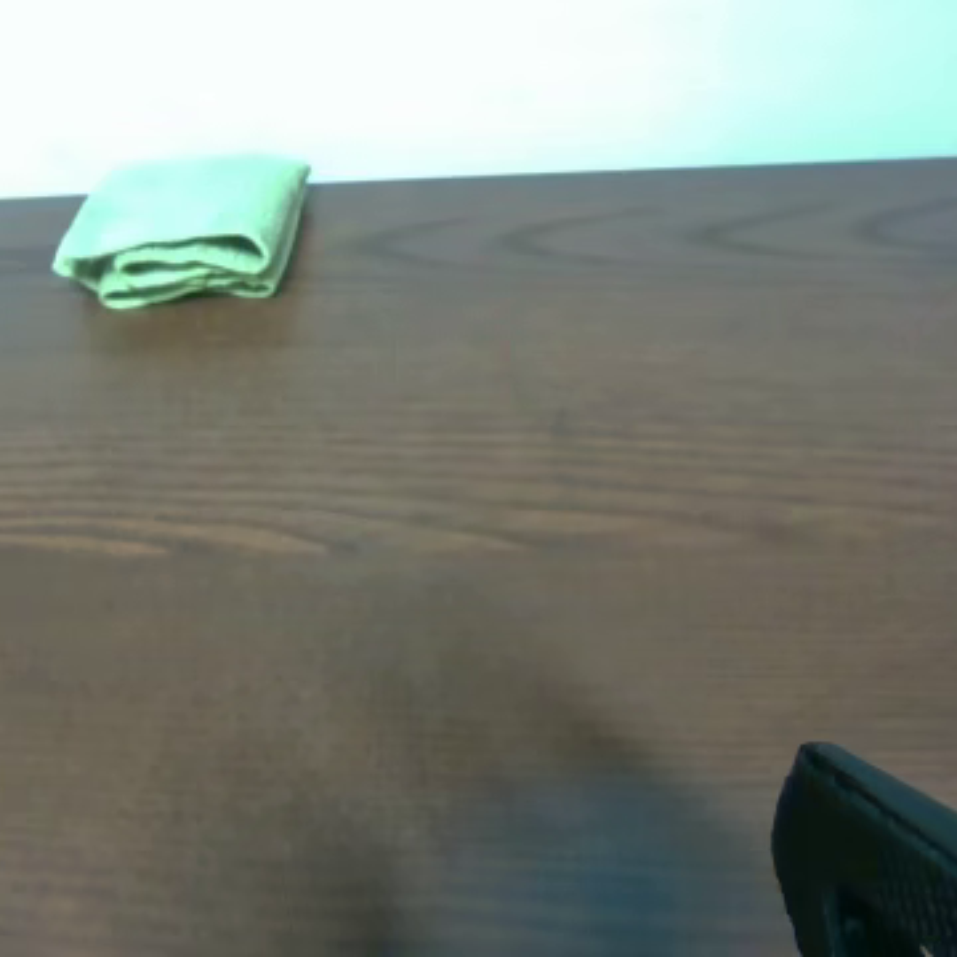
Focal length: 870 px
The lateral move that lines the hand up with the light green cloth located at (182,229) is 101 mm to the left.
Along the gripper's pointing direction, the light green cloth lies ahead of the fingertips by 399 mm.
